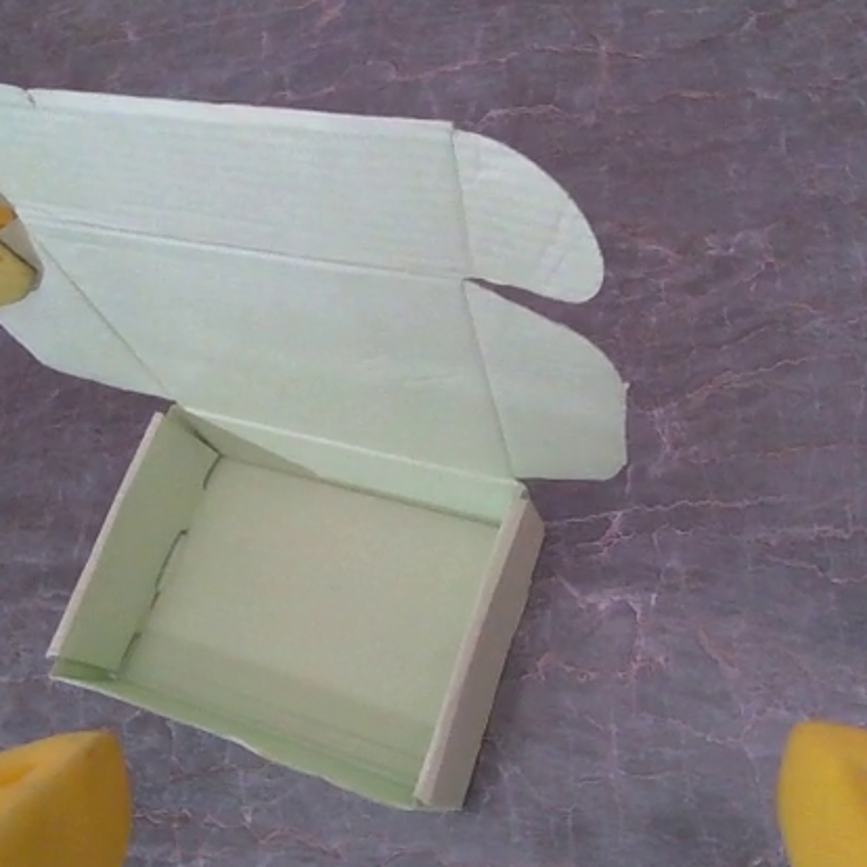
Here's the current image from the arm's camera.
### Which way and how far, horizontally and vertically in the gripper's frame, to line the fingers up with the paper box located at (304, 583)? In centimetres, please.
5.6 centimetres to the left; 11.2 centimetres down.

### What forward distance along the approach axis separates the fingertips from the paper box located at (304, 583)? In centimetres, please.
19.8 centimetres.

